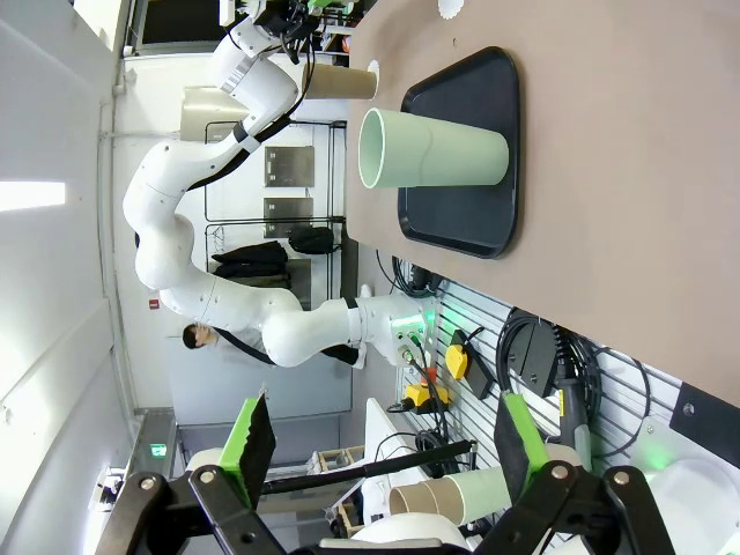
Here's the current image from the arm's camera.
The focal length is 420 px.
Camera distance of point (171, 29)?
~3.64 meters.
distance camera point (301, 275)
~4.44 meters.
Is point (34, 160) out past 1 meter from the camera? Return a boolean.
True
Can you see whether point (428, 293) or point (171, 348) is farther from the camera?
Point (171, 348).
Looking at this photo, what's the depth of point (279, 242)?
~4.30 meters.
Looking at this photo, what's the depth of point (119, 326)?
~3.91 meters.
